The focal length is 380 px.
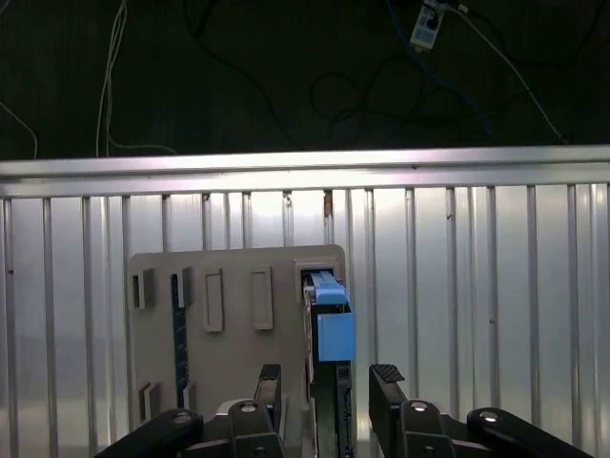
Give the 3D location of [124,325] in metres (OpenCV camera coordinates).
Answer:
(-0.177, 0.090, 0.370)

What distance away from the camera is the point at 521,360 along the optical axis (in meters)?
0.37

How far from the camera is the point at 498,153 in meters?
0.37

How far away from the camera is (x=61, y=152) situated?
47.95 inches

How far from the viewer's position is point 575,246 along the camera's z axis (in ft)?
1.22

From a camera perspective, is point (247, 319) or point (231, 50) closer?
point (247, 319)

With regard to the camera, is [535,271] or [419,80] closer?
[535,271]

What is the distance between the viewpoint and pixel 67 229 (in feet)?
1.22

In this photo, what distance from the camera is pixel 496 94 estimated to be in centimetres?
120.0

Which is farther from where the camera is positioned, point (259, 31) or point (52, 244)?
point (259, 31)

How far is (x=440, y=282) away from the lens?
37.1 centimetres

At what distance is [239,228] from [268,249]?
0.119 feet

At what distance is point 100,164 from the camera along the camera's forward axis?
1.213ft

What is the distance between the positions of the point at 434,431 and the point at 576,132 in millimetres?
1443

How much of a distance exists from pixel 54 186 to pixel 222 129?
0.88 meters

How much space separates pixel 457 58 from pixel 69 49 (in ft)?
4.16

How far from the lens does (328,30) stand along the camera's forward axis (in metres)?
1.20

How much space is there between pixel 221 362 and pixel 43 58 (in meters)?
1.36

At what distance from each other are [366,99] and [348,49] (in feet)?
0.57

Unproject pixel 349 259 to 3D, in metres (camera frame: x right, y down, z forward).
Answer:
(0.045, 0.024, 0.373)

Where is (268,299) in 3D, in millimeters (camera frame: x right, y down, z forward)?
(-33, 60, 352)
